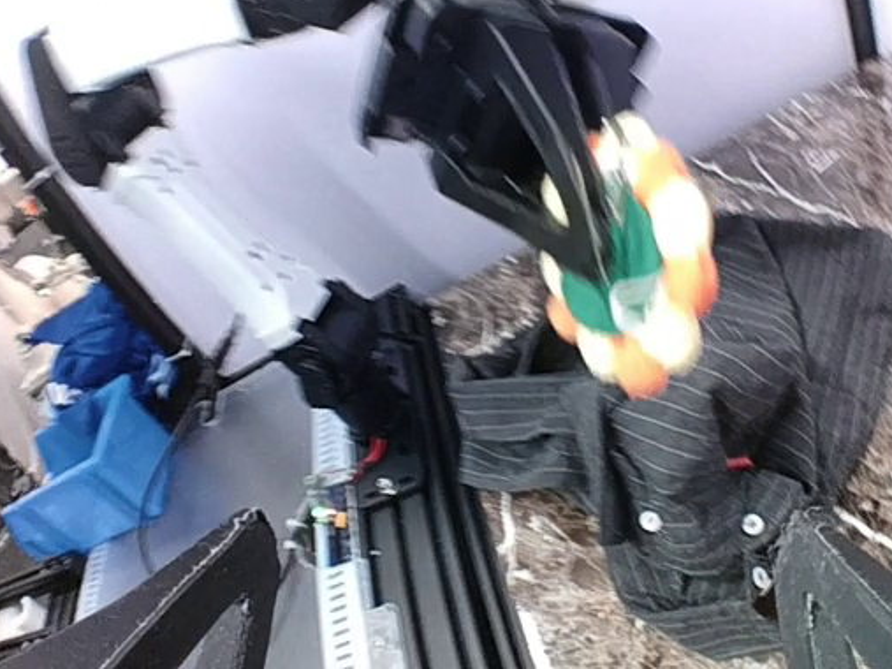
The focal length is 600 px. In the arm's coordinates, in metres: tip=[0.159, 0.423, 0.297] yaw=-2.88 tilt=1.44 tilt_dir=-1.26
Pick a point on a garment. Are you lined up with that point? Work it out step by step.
Garment: pixel (783, 391)
Going straight down, the gripper lands: below the picture
Gap right in the picture ~ 0.081 m
Gap up in the picture ~ 0.169 m
Picture right, in the arm's axes = (cos(yaw), sin(yaw)) = (cos(-2.88), sin(-2.88)) = (-0.966, -0.259)
Picture up, in the arm's axes = (-sin(yaw), cos(yaw)) = (0.259, -0.966)
Move = gap right * picture right + gap up * picture up = 0.081 * (-0.966, -0.259) + 0.169 * (0.259, -0.966) = (-0.034, -0.184) m
New position = tip + move = (0.159, 0.423) + (-0.034, -0.184) = (0.125, 0.239) m
Distance to move = sqrt((-0.034)**2 + (-0.184)**2) = 0.187 m
Lined up (within 0.02 m)? 0.187 >= 0.02, so no
